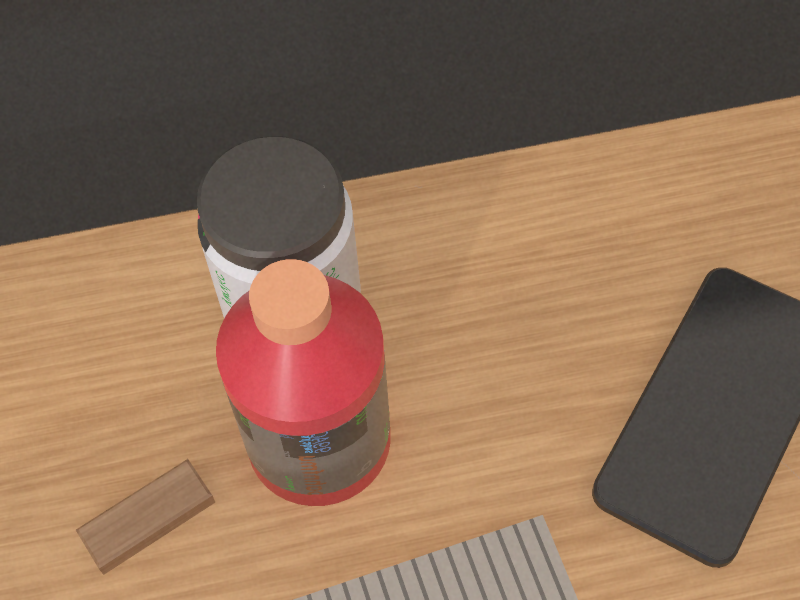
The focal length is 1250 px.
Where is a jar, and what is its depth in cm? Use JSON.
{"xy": [274, 214], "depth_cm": 53.4}
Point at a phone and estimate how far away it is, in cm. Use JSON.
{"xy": [710, 421], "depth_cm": 57.6}
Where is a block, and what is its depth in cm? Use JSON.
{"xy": [145, 516], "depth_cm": 55.6}
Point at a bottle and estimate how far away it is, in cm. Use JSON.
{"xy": [307, 383], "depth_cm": 48.0}
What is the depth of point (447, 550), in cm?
55.5
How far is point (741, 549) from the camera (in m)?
0.554
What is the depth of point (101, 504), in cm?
57.2
